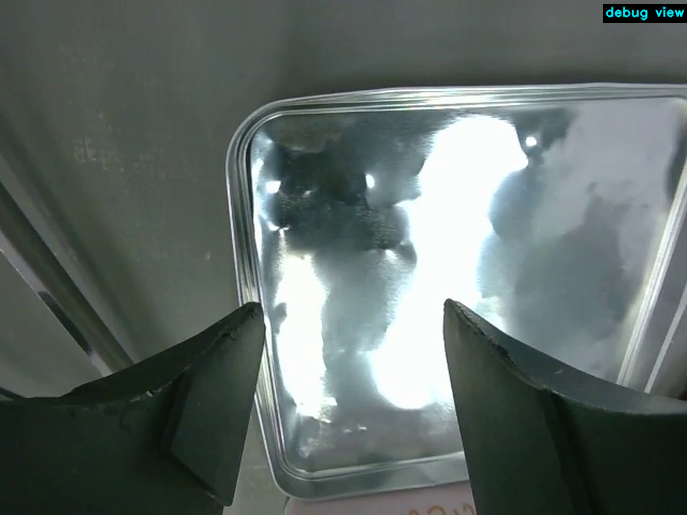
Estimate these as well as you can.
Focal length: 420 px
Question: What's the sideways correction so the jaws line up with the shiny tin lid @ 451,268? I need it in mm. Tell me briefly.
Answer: 41 millimetres right to line up with the shiny tin lid @ 451,268.

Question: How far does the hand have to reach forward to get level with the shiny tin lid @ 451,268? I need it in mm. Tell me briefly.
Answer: Something like 26 millimetres.

